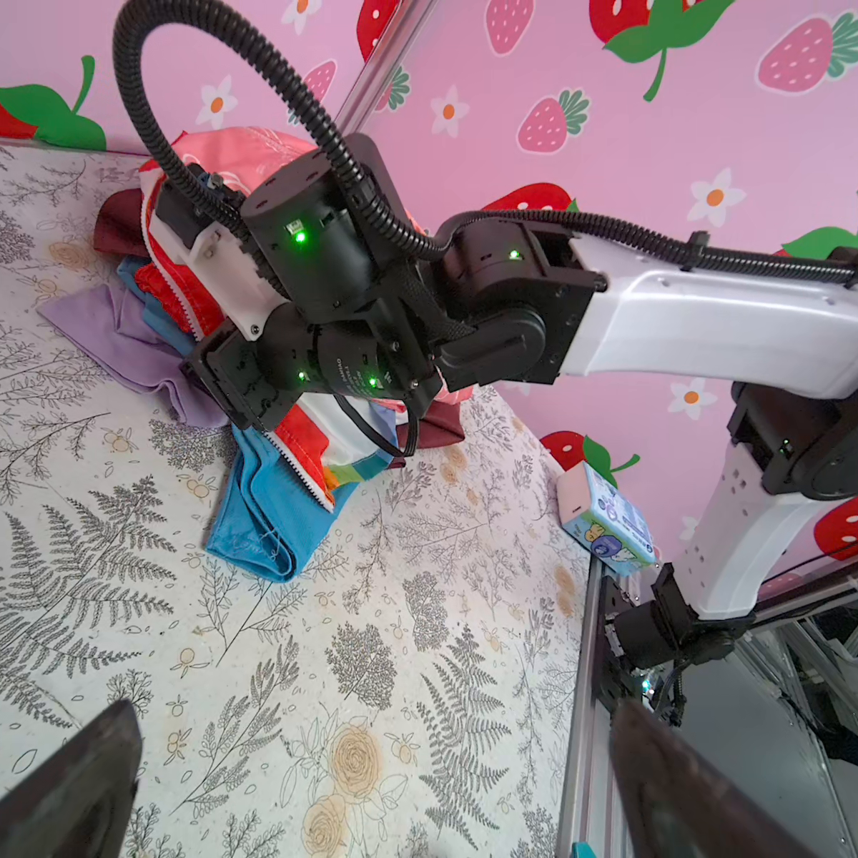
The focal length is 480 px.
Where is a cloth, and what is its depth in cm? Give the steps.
Pixel: (87, 314)
Edges: (75, 293), (223, 424)
Apparent span = sqrt((223 - 75)^2 + (424 - 293)^2) = 198 px
Real span ≈ 14.4 cm
Depth = focal length * real span / apparent span = 480 * 14.4 / 198 = 34.9 cm
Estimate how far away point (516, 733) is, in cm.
40.9
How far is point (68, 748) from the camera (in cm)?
7.2
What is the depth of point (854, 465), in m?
0.291
